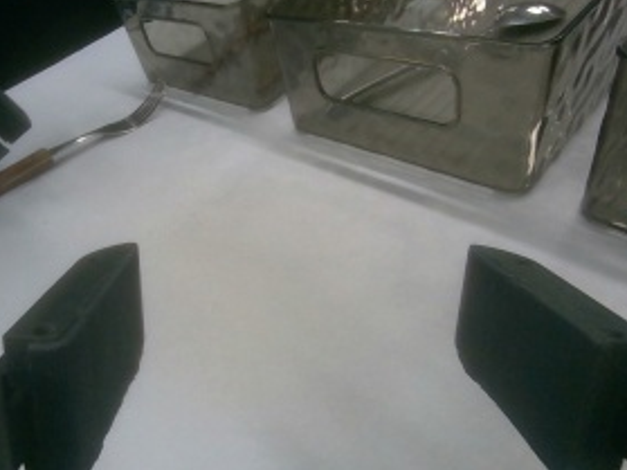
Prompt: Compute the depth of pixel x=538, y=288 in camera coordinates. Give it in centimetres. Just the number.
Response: 8.4

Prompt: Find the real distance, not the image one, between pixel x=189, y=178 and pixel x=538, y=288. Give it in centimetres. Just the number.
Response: 25.4

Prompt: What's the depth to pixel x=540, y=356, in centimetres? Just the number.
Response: 8.1

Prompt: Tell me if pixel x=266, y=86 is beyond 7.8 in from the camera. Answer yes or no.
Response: yes

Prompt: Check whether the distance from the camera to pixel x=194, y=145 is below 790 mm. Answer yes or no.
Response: yes

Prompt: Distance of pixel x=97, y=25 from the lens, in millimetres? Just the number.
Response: 970

